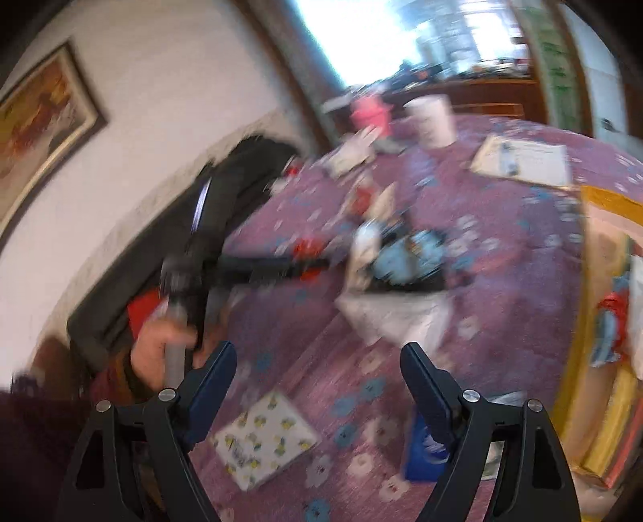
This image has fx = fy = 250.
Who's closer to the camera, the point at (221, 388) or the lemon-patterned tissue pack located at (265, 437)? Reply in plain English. The point at (221, 388) is nearer the lens.
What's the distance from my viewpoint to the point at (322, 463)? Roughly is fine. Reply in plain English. Roughly 14 cm.
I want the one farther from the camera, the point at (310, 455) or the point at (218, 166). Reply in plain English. I think the point at (218, 166).
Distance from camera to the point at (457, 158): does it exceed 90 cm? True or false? false
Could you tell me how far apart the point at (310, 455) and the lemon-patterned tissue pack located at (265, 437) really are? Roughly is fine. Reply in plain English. That's roughly 5 cm.
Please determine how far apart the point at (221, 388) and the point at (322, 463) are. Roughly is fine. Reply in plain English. About 11 cm apart.
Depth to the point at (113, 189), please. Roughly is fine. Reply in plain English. The point at (113, 189) sits about 99 cm away.
